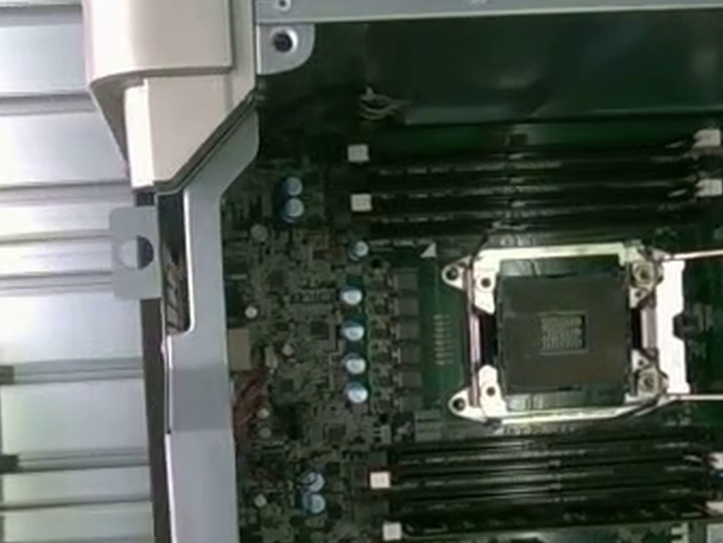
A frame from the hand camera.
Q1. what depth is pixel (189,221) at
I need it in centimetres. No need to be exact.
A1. 22cm

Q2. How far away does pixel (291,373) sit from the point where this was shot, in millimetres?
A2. 358mm

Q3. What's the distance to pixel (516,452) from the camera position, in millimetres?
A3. 370mm

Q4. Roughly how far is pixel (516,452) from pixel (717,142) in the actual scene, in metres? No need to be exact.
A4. 0.15m

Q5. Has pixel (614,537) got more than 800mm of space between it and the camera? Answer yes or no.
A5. no

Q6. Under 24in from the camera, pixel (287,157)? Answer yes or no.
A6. yes

